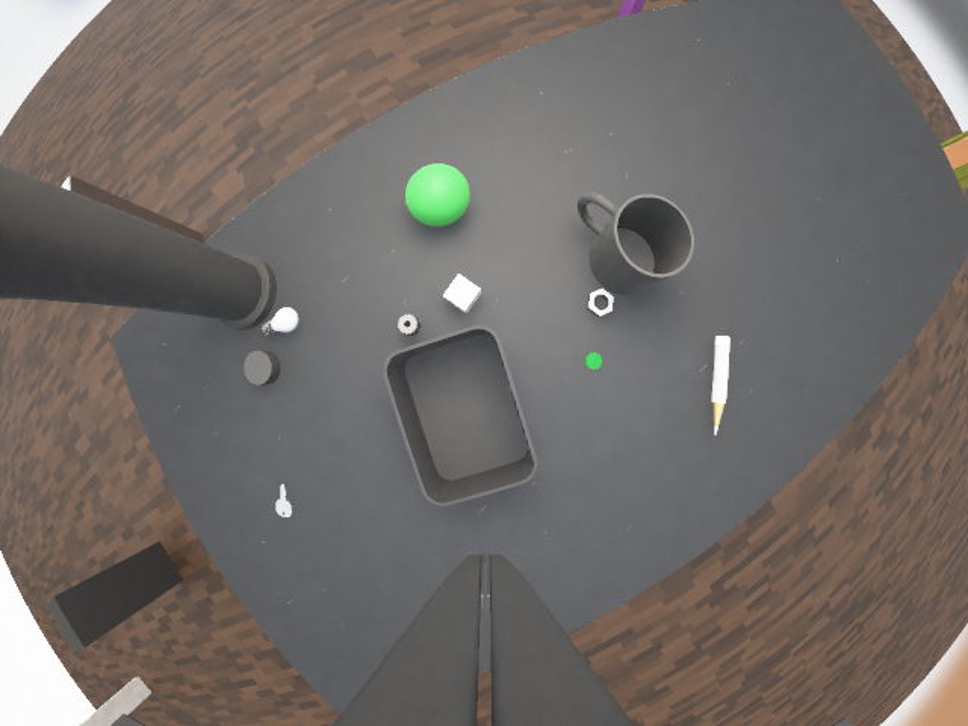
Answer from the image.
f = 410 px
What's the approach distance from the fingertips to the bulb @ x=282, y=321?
0.279 metres
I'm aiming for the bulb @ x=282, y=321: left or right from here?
left
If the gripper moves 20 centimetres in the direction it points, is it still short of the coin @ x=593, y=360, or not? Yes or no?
yes
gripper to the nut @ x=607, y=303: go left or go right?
right
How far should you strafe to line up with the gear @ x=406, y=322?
0.083 metres left
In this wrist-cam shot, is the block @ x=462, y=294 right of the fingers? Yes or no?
no
